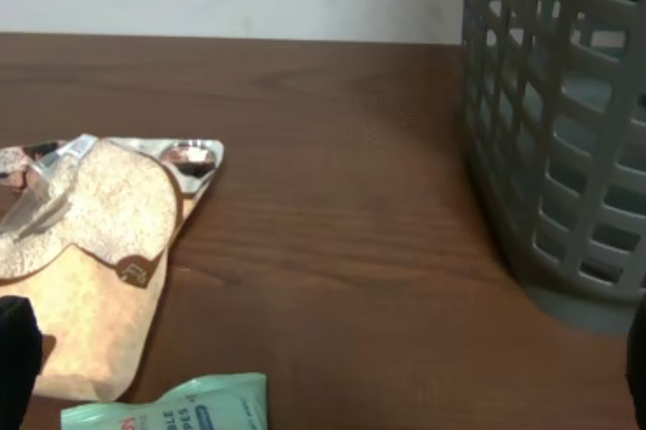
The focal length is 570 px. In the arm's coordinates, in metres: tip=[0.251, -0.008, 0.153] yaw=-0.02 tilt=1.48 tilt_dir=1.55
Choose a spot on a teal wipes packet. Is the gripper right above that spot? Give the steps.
Teal wipes packet: at (210, 411)
Where the gripper would land: below the picture
Error right in the picture ≈ -0.033 m
Error up in the picture ≈ 0.070 m
Picture right, in the arm's axes = (cos(yaw), sin(yaw)) = (cos(-0.02), sin(-0.02)) = (1.000, -0.020)
Picture up, in the arm's axes = (-sin(yaw), cos(yaw)) = (0.020, 1.000)
Move = error right × picture right + error up × picture up = -0.033 × (1.000, -0.020) + 0.070 × (0.020, 1.000) = (-0.032, 0.071) m
Target = tip + move = (0.251, -0.008) + (-0.032, 0.071) = (0.219, 0.063) m
Distance to move = √((-0.032)² + 0.071²) = 0.078 m
Lined up (within 0.02 m)? 0.078 ≥ 0.02, so no
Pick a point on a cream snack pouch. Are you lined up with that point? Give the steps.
Cream snack pouch: at (70, 254)
Where the gripper would land: below the picture
Error right in the picture ≈ -0.123 m
Error up in the picture ≈ 0.164 m
Picture right, in the arm's axes = (cos(yaw), sin(yaw)) = (cos(-0.02), sin(-0.02)) = (1.000, -0.020)
Picture up, in the arm's axes = (-sin(yaw), cos(yaw)) = (0.020, 1.000)
Move = error right × picture right + error up × picture up = -0.123 × (1.000, -0.020) + 0.164 × (0.020, 1.000) = (-0.120, 0.166) m
Target = tip + move = (0.251, -0.008) + (-0.120, 0.166) = (0.131, 0.158) m
Distance to move = √((-0.120)² + 0.166²) = 0.205 m
Lined up (within 0.02 m)? 0.205 ≥ 0.02, so no
